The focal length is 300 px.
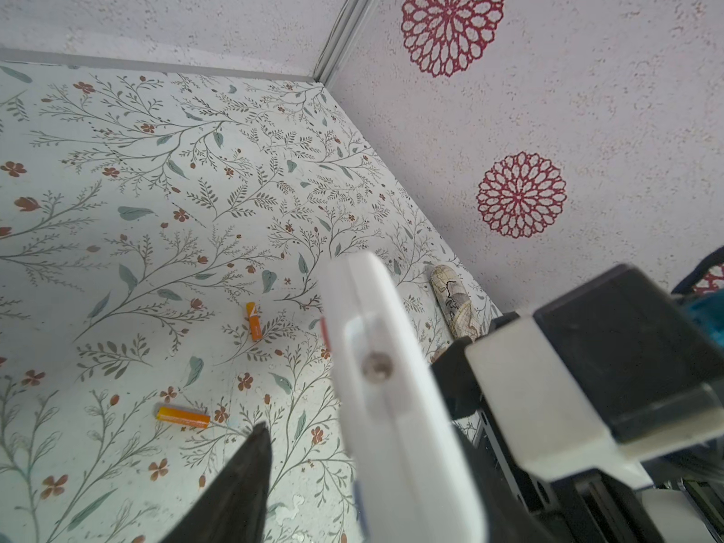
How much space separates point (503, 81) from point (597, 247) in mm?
360

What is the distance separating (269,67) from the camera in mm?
656

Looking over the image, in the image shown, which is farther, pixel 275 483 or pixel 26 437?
pixel 275 483

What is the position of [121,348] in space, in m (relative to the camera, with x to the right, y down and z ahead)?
(-0.216, 0.065, 0.272)

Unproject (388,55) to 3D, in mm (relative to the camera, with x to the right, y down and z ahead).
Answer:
(59, -461, 688)

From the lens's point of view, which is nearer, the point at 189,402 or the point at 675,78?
the point at 189,402

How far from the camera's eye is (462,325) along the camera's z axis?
0.54 metres

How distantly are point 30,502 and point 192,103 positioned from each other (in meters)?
0.47

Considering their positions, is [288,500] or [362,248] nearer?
[288,500]

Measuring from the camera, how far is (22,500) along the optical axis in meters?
0.20

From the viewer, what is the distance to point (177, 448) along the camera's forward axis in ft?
0.86

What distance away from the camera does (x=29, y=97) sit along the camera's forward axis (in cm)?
32.7

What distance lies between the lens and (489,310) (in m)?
0.68

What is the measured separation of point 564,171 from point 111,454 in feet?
2.50

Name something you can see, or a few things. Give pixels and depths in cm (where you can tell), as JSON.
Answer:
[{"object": "batteries", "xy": [183, 416], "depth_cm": 26.7}, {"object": "remote control", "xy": [387, 399]}, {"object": "table", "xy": [91, 140], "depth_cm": 34.4}]

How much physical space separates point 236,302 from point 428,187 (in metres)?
0.55

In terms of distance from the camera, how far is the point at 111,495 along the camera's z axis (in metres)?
0.23

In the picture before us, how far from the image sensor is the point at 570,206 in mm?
611
